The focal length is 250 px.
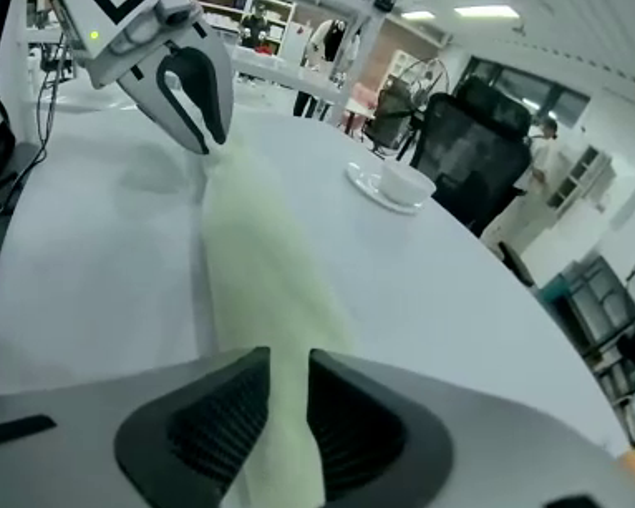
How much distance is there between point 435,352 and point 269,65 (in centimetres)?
130.0

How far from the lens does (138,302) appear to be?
0.520ft

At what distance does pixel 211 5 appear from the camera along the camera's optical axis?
10.883ft

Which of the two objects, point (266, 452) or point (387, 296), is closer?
point (266, 452)

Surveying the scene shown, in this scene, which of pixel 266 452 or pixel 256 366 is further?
pixel 266 452

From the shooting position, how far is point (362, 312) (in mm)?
238

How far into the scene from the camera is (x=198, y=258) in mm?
209

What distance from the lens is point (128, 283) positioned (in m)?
0.163

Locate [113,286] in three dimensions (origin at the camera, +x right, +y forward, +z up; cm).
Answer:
(-15.5, 15.5, -2.8)

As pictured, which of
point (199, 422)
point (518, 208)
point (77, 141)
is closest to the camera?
point (199, 422)

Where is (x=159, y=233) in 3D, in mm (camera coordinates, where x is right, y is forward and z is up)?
(-147, 206, 18)

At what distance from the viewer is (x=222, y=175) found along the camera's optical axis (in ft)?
0.987

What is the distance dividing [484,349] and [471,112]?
102.6 centimetres

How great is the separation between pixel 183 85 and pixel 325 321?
0.268 m

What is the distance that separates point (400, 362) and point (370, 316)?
50 millimetres

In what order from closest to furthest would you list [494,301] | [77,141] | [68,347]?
[68,347], [77,141], [494,301]

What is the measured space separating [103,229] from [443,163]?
1144 mm

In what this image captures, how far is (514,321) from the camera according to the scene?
0.328m

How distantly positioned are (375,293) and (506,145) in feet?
3.555

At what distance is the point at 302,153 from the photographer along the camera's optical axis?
0.434 metres

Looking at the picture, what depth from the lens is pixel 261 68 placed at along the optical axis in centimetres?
91.1

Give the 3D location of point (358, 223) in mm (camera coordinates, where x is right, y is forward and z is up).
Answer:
(57, 342, 42)

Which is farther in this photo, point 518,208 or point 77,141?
point 518,208
